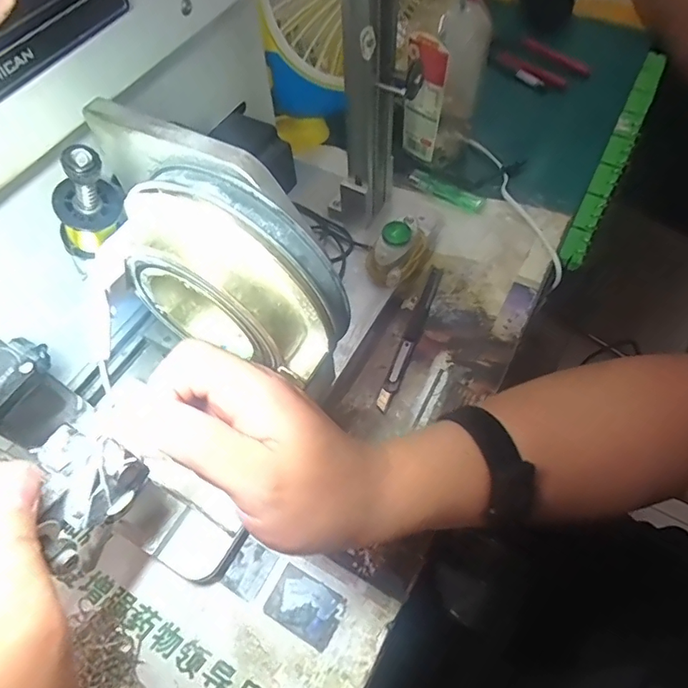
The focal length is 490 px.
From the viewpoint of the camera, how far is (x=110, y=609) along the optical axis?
0.306 metres

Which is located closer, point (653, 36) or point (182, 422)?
point (182, 422)

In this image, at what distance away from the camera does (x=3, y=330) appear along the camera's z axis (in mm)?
298

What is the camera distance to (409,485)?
0.234 metres

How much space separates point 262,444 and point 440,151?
1.247 feet

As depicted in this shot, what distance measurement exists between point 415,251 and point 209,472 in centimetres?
26.2

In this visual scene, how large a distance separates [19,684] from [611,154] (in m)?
0.572

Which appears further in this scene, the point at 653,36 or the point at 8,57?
the point at 653,36

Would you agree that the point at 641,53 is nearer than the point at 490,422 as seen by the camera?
No

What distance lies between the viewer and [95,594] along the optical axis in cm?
31.3

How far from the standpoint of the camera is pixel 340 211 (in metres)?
0.434

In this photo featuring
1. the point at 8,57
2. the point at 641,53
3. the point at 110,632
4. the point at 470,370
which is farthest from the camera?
the point at 641,53

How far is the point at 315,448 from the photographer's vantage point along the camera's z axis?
21.6 cm

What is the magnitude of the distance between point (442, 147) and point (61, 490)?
431mm

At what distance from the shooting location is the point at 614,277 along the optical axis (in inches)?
44.22

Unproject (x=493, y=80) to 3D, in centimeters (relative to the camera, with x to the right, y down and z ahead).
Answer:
(17.9, -31.7, 58.8)

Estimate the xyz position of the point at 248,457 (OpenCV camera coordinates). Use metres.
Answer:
(-0.040, 0.047, 0.205)

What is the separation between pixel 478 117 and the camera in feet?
2.068

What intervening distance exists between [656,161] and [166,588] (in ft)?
3.069

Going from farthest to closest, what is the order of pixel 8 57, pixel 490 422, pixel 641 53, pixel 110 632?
pixel 641 53 > pixel 110 632 > pixel 490 422 > pixel 8 57

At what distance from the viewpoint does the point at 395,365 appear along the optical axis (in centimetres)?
38.3

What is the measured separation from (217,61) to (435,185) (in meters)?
0.227

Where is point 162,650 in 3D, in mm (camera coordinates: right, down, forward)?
(-109, 185, 296)
